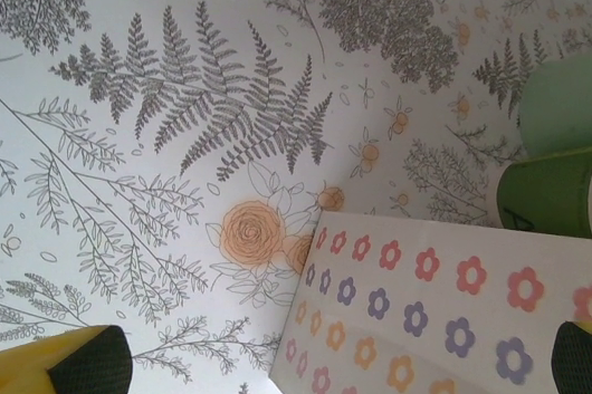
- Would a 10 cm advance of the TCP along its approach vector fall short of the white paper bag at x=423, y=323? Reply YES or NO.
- NO
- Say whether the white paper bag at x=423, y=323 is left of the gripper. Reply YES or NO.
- NO
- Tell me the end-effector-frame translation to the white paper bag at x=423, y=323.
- right 3.4 cm, then down 5.3 cm, then forward 6.2 cm
